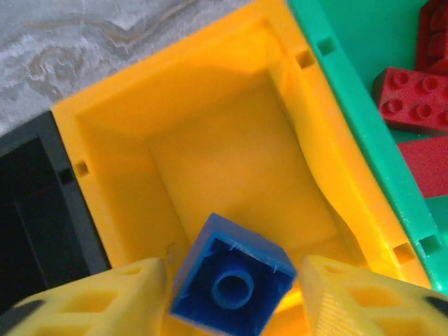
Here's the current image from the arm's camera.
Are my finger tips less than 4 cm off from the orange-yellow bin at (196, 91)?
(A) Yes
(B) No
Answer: B
